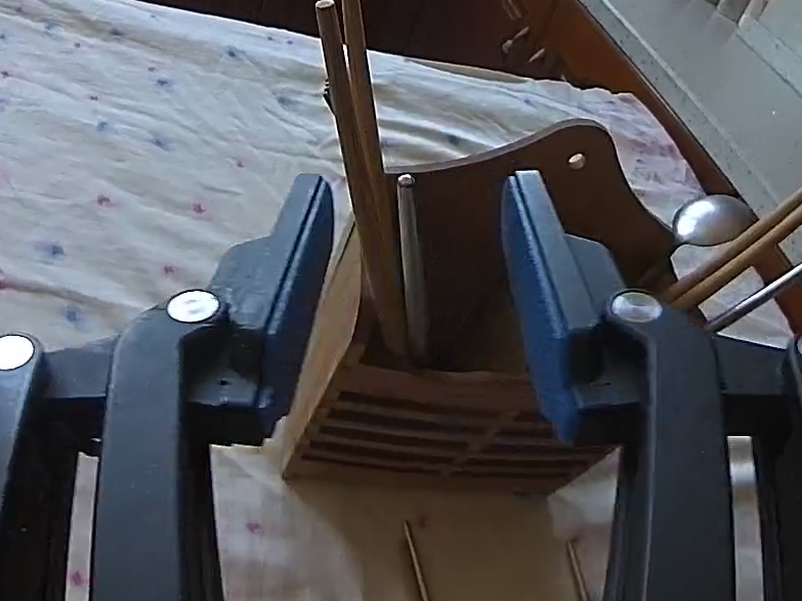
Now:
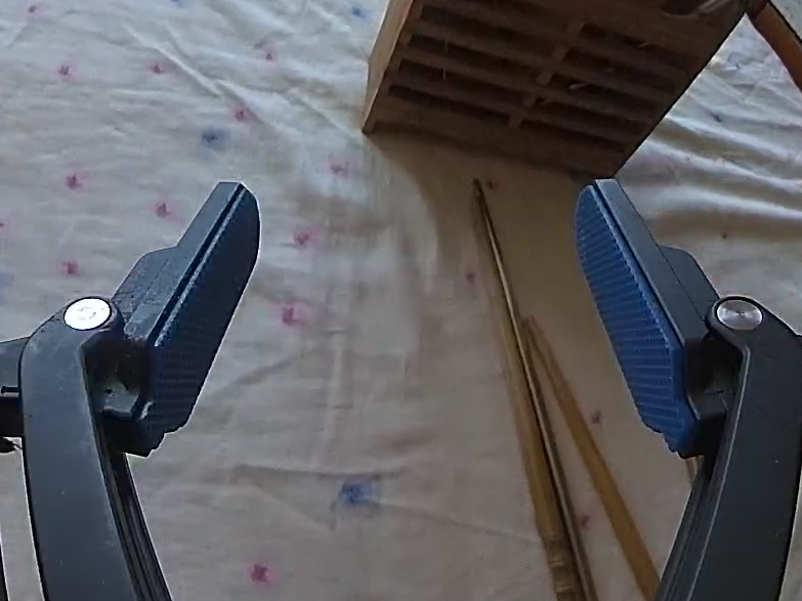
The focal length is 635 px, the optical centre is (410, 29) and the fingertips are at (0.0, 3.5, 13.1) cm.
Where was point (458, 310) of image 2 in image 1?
out of view
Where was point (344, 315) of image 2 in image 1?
out of view
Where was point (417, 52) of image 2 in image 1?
[329, 436]
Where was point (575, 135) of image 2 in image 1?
[513, 474]
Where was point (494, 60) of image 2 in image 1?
[417, 440]
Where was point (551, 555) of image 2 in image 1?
out of view
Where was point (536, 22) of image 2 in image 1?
[462, 416]
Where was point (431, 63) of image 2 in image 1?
[347, 443]
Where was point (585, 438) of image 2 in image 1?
out of view
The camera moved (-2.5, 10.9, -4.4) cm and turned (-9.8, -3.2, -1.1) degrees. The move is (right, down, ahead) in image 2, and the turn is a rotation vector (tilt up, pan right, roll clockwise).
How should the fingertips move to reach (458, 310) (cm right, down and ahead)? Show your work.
Match in image 1: out of view, so can't triangulate
Depth ≈ 24.4 cm
Right of the camera ≈ 2.0 cm
Down from the camera ≈ 11.7 cm
From the fingertips = (right, down, depth) - fingertips = (2.0, 11.7, 24.4) - (0.0, 3.5, 13.1) = (2.0, 8.2, 11.3) cm
If I closed now, would that point be between the fingertips? no
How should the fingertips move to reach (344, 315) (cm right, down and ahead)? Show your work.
Match in image 1: out of view, so can't triangulate
Depth ≈ 22.6 cm
Right of the camera ≈ -2.5 cm
Down from the camera ≈ 11.0 cm
From the fingertips = (right, down, depth) - fingertips = (-2.5, 11.0, 22.6) - (0.0, 3.5, 13.1) = (-2.5, 7.5, 9.5) cm
If I closed now, would that point be between the fingertips? no
